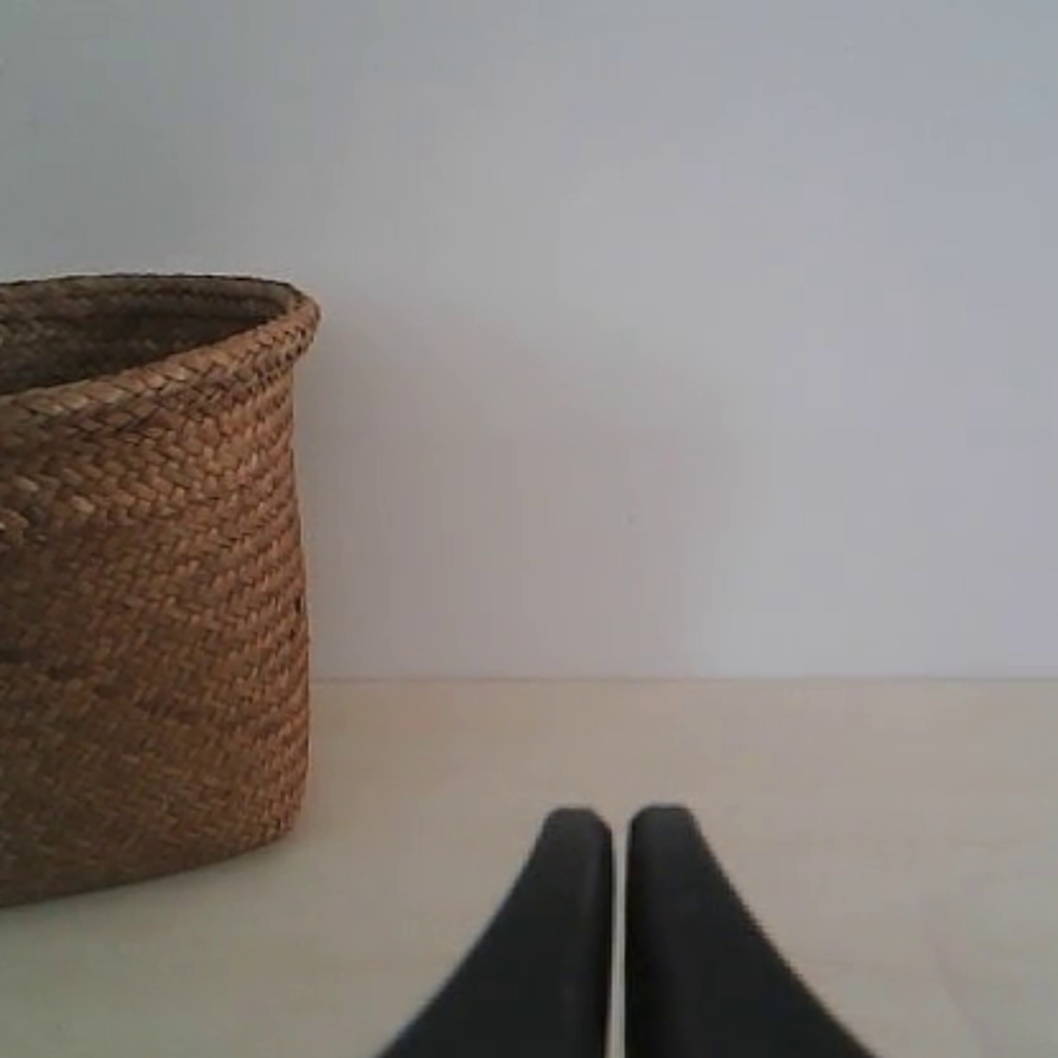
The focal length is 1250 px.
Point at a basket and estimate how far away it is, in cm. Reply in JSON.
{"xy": [65, 572], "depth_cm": 47.6}
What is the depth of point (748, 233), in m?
0.617
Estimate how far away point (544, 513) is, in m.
0.689
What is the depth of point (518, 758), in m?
0.671
